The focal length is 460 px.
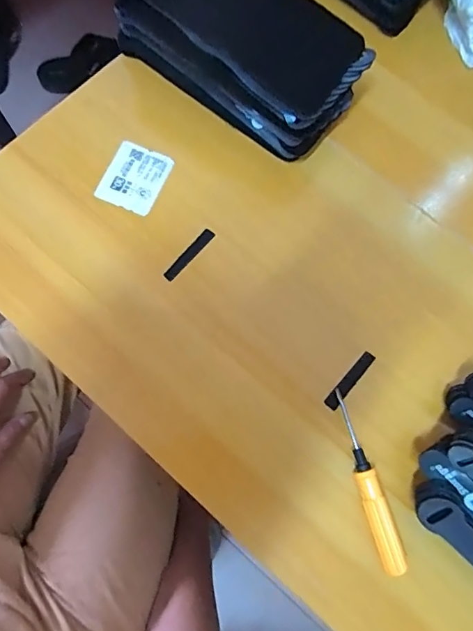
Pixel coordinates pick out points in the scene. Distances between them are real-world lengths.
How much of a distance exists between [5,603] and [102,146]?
37.6 cm

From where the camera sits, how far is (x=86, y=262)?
0.37m

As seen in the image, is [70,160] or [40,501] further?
[40,501]

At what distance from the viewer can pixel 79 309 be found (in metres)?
0.37

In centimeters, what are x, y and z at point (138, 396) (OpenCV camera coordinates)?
(-7.5, 6.2, 35.4)

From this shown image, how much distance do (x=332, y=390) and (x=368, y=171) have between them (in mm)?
198

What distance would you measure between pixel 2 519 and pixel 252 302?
0.33 m

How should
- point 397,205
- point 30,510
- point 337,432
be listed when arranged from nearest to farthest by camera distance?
point 337,432
point 397,205
point 30,510

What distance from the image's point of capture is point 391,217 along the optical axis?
1.250 ft

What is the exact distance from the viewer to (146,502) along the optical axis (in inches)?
16.87

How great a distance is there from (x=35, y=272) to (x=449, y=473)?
0.34 metres

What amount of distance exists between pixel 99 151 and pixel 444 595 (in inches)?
16.94

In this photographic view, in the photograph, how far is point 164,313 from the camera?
36.5cm

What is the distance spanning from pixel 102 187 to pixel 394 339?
271mm

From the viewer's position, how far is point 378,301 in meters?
0.37

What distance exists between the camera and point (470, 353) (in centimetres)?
36.1

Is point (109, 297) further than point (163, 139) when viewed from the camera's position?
No

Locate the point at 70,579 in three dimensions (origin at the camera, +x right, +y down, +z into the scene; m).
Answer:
(-0.138, 0.220, 0.388)

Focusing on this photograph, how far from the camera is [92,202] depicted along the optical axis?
1.254ft

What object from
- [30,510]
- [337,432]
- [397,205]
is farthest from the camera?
[30,510]

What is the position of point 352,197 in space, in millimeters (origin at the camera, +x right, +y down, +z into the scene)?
(99, -101, 388)

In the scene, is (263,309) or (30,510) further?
(30,510)

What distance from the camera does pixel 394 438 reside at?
13.51 inches
